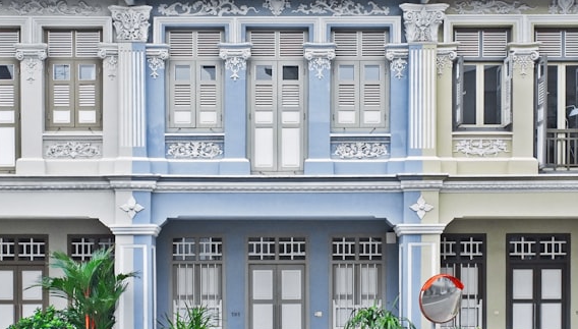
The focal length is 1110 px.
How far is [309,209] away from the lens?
18715 mm

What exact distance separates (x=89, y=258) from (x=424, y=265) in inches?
241

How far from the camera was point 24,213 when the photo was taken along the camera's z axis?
1861cm

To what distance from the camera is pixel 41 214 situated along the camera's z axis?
61.1 ft

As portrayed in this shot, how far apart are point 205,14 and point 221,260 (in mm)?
4464

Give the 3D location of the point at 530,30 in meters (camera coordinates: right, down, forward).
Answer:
(4.07, -2.27, 18.78)

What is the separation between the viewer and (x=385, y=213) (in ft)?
61.4

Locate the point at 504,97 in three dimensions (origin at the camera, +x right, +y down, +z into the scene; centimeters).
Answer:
(363, -114, 1885)

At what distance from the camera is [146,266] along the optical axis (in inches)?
733

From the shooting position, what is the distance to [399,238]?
19.2 meters

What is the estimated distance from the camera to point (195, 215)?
1874 centimetres

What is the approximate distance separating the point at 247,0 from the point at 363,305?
5819 mm

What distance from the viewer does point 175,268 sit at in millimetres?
20084

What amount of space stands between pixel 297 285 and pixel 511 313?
3.90m

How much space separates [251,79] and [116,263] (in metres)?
3.82

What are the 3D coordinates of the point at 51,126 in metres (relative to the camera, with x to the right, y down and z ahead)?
(-4.03, -0.64, 18.83)

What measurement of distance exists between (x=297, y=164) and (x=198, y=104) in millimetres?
1958

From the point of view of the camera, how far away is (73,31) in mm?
18794
